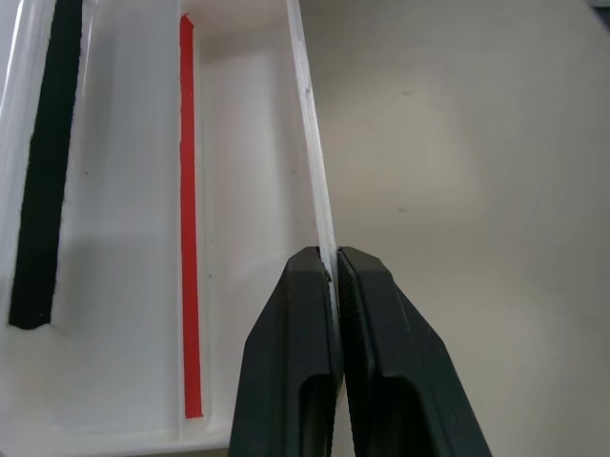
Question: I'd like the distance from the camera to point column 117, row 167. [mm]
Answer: 128 millimeters from the camera.

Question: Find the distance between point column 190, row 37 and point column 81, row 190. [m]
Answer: Straight line: 0.075 meters.

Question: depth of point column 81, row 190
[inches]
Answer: Its depth is about 4.9 inches.

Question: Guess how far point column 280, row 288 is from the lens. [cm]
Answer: Looks like 7.6 centimeters.

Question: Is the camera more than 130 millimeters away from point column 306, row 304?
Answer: No

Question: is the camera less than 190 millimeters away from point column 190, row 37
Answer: Yes

